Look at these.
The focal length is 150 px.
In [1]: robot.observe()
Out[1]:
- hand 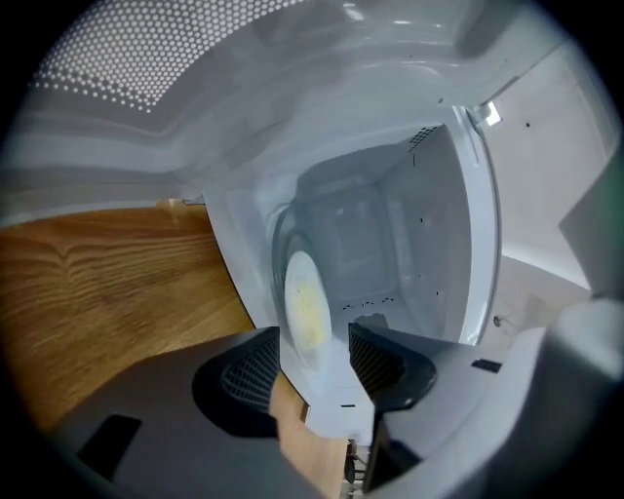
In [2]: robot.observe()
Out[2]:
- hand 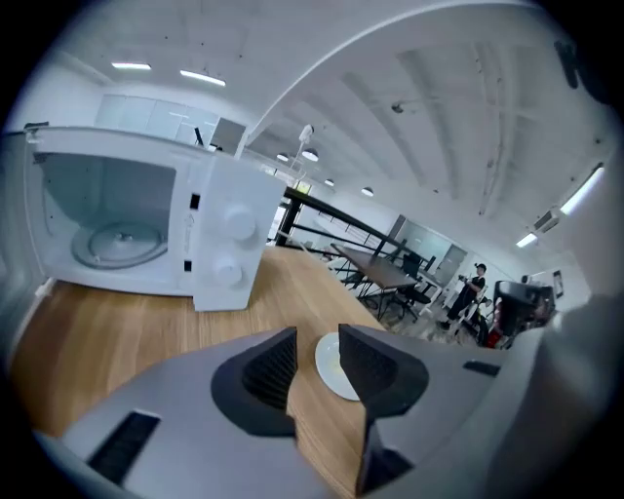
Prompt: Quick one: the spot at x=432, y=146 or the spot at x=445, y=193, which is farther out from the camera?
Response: spot at x=445, y=193

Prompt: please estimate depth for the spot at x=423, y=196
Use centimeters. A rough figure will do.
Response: 474

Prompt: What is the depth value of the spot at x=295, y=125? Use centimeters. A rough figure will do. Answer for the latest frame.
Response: 416

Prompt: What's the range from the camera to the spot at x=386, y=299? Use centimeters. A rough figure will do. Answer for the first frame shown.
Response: 34

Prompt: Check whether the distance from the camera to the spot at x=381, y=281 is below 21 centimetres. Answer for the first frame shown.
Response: No.

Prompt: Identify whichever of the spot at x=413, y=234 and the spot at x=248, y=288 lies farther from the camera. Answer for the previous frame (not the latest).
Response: spot at x=413, y=234

